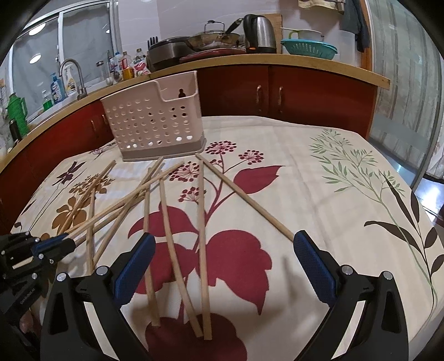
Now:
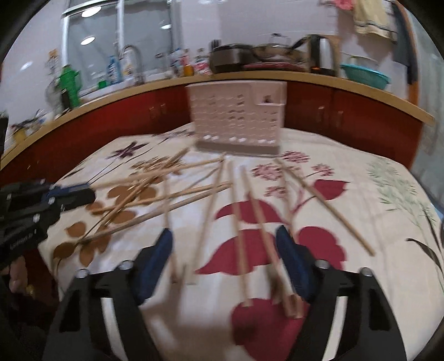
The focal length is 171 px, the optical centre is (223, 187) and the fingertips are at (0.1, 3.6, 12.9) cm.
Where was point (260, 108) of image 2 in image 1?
[169, 105]
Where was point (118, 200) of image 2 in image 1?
[59, 229]
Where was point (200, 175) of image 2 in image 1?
[122, 189]
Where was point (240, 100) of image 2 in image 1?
[149, 102]
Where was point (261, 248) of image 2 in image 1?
[168, 263]
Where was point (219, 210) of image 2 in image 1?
[132, 225]
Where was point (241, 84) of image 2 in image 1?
[146, 84]
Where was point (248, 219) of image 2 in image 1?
[157, 232]
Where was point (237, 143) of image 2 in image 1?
[157, 146]
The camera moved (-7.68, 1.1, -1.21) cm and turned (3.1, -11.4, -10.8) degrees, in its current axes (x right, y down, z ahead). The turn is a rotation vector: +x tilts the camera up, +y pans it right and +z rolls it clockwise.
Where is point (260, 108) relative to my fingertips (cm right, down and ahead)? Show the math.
In image 1: (169, 105)
Lens distortion: too large to triangulate
Depth ≈ 27.0 cm
Right of the camera ≈ 6.5 cm
Down from the camera ≈ -13.8 cm
Offset = (right, down, depth) − fingertips = (6.5, -13.8, 27.0) − (0.1, 3.6, 12.9) = (6.4, -17.4, 14.1) cm
Between the fingers? no
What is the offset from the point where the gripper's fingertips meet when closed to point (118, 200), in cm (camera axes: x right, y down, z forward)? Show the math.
In image 1: (59, 229)
Lens distortion: too large to triangulate
Depth ≈ 24.8 cm
Right of the camera ≈ -17.6 cm
Down from the camera ≈ 2.2 cm
Offset = (right, down, depth) − fingertips = (-17.6, 2.2, 24.8) − (0.1, 3.6, 12.9) = (-17.7, -1.4, 11.9) cm
Between the fingers? no
